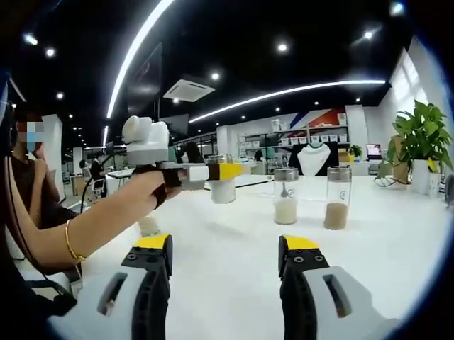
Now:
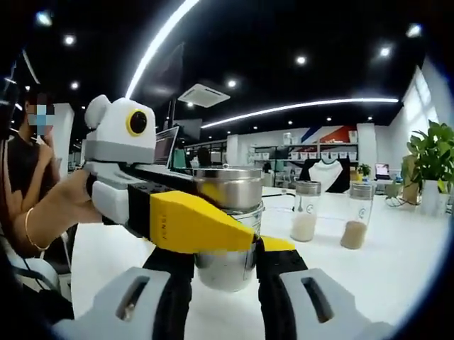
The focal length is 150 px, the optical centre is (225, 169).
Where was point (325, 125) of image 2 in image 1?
[313, 109]
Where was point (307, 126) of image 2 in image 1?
[295, 111]
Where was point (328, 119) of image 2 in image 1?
[316, 103]
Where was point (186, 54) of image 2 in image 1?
[167, 52]
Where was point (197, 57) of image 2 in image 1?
[178, 53]
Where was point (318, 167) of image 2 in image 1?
[306, 152]
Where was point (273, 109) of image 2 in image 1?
[259, 97]
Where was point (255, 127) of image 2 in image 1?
[243, 117]
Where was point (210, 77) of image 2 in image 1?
[191, 72]
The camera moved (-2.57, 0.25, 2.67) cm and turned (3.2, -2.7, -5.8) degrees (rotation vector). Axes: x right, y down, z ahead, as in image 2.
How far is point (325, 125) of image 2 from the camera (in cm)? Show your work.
In image 1: (313, 109)
Lens distortion: too large to triangulate
Depth ≈ 413.5 cm
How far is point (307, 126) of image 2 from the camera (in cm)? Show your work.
In image 1: (295, 111)
Lens distortion: too large to triangulate
Depth ≈ 463.2 cm
